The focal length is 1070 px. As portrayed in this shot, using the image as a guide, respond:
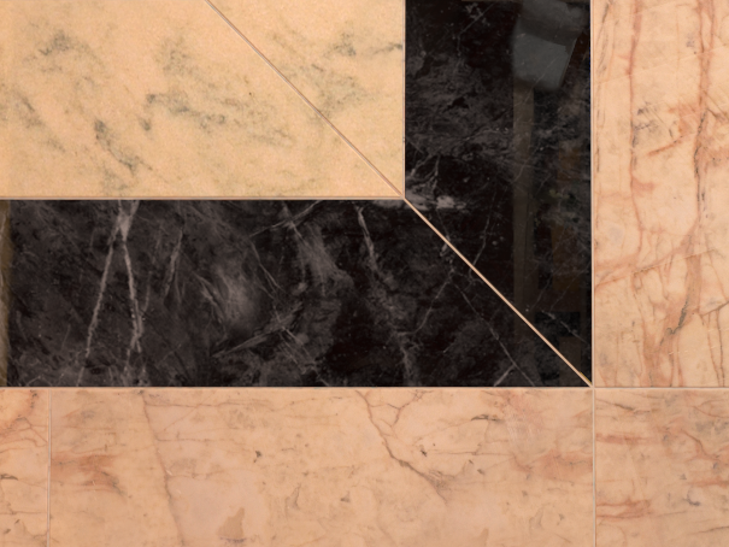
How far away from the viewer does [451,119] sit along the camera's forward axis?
129 centimetres

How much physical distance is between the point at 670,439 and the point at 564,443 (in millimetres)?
128

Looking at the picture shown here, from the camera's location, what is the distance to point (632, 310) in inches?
50.3

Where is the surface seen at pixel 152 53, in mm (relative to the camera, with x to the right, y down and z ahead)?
(-259, -270, 1319)

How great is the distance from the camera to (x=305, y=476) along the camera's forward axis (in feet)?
4.33

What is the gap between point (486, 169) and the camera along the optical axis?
1.29m

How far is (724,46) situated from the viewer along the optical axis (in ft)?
4.12

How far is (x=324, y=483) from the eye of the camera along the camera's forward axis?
132cm

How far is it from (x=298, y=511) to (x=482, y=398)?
0.26 metres

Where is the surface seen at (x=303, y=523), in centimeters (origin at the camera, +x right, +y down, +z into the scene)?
(-7, 30, 132)

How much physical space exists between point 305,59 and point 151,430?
1.60 feet

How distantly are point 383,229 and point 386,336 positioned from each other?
0.13m

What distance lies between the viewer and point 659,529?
4.21ft

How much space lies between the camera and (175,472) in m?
1.33

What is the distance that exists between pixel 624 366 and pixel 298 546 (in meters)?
0.45

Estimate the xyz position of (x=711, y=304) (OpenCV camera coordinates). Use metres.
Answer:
(0.42, 0.04, 1.27)

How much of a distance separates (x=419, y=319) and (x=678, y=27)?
0.48 metres

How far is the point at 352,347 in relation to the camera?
131cm
